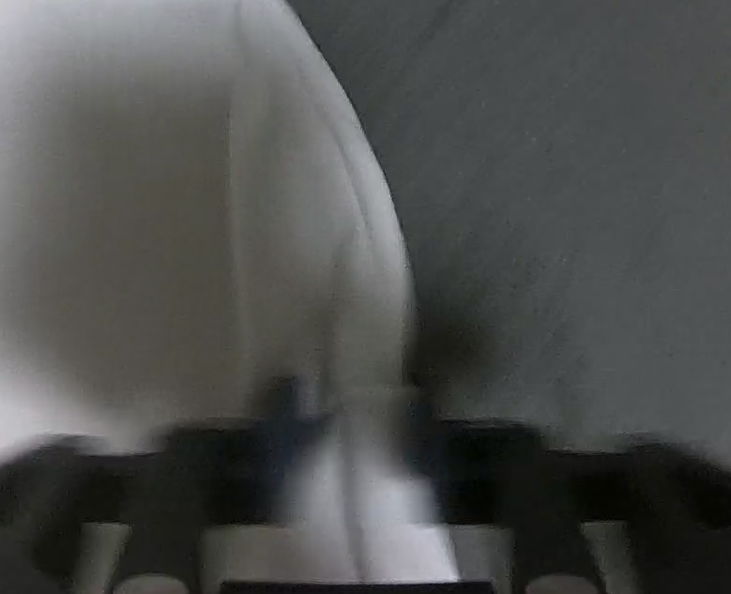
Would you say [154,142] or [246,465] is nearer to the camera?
[246,465]

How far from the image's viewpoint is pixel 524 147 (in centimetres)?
15.2

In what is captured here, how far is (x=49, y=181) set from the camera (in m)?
0.14

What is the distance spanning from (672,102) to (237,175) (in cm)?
10.7

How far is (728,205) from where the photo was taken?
0.518 ft

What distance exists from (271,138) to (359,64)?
0.085ft

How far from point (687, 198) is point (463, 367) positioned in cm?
7.0

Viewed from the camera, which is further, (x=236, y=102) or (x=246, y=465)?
(x=236, y=102)

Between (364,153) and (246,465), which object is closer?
(246,465)

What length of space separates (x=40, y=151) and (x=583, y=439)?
0.13 m

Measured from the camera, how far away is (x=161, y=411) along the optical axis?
0.453 ft

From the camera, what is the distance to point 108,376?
0.14m

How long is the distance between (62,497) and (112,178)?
0.278ft

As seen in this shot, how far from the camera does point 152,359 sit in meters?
0.14

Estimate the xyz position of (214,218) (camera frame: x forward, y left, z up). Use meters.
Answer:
(0.142, 0.031, 0.016)

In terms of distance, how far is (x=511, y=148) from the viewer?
0.497 ft

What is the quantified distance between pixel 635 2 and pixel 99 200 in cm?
13.8

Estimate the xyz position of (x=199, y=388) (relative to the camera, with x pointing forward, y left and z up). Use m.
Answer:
(0.140, 0.034, -0.019)

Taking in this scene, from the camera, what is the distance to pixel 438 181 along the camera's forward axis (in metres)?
0.15

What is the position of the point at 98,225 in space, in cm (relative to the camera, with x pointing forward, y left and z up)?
(13.9, 5.6, 1.4)

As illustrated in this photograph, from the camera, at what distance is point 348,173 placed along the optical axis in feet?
0.47
